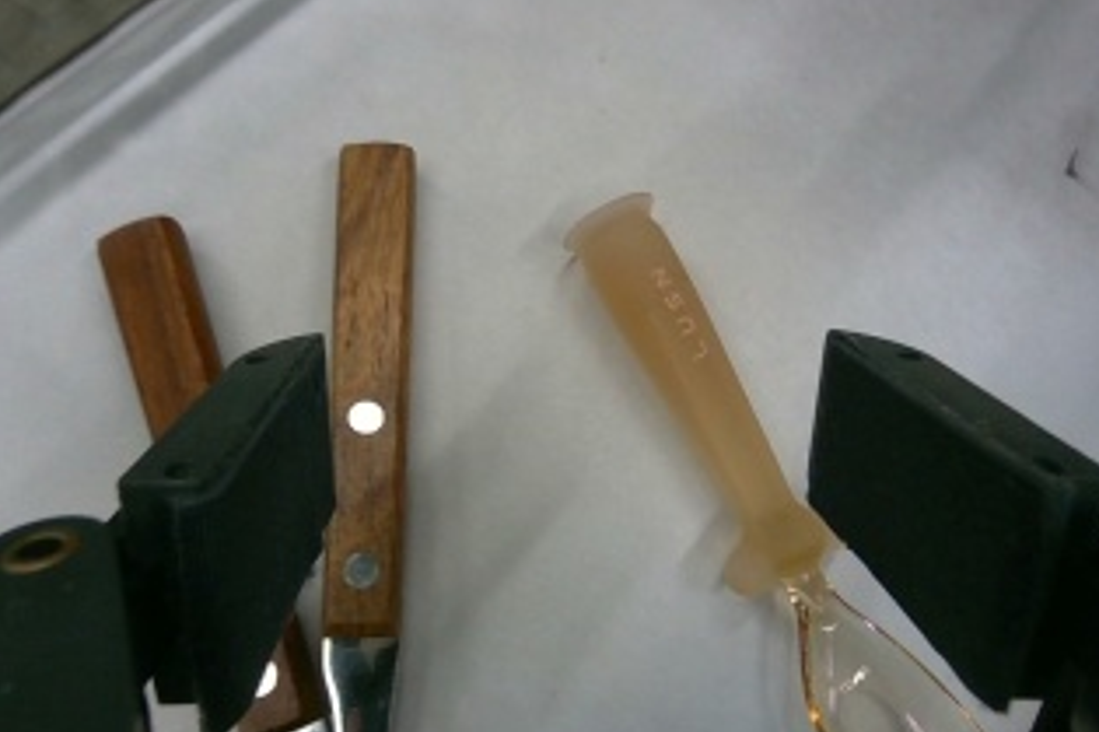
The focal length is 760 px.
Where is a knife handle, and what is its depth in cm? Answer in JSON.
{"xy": [376, 162], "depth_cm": 15.9}
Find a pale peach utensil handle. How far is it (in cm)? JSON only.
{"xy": [621, 243], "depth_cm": 15.4}
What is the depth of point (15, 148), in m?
0.16
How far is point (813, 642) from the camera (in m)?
0.14
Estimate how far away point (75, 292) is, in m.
0.15
